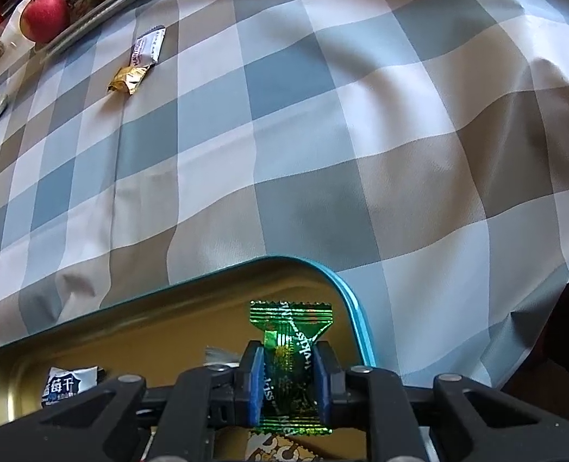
Q1. what depth is the point at (466, 72) at
A. 10.7 centimeters
B. 5.1 centimeters
C. 22.6 centimeters
A1. C

Q2. How far into the scene is the point at (260, 143), counting from the camera?
A. 6.5 centimeters
B. 13.3 centimeters
C. 27.1 centimeters
D. 55.5 centimeters
A2. C

Q3. At what distance from the camera does the point at (55, 338) appear?
A. 6.0 centimeters
B. 24.8 centimeters
C. 12.2 centimeters
D. 50.4 centimeters
A3. B

Q4. The point at (11, 9) and the point at (280, 249): distance?
A. 297.5 centimeters
B. 490.2 centimeters
A4. A

Q5. Nearer to camera: the point at (247, 205), or the point at (11, 9)?
A. the point at (247, 205)
B. the point at (11, 9)
A5. A

Q6. Can you tell how far the point at (280, 249) is from the camera?
A. 89.7 centimeters
B. 11.9 centimeters
C. 23.3 centimeters
D. 45.7 centimeters
A6. C

Q7. Let me know the depth of the point at (114, 284).
A. 27.3 centimeters
B. 76.6 centimeters
C. 45.7 centimeters
D. 16.3 centimeters
A7. A

